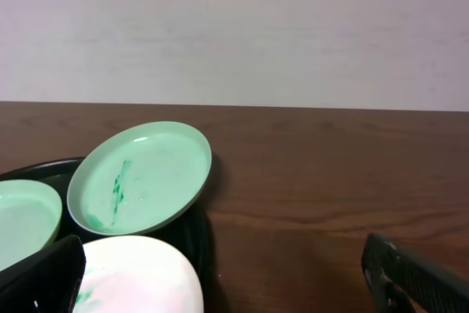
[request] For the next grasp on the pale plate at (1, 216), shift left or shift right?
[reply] Left.
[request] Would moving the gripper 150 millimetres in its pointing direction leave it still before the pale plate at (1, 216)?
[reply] Yes.
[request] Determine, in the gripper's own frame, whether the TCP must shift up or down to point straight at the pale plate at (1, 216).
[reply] Down.
